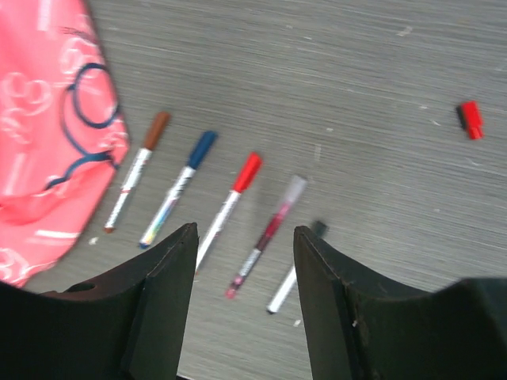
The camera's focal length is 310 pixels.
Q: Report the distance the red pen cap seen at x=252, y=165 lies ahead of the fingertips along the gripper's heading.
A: 0.13 metres
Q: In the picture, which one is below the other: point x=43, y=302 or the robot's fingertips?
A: point x=43, y=302
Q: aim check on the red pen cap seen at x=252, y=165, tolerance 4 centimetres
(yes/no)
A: no
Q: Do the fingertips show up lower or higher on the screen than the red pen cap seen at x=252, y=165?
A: lower
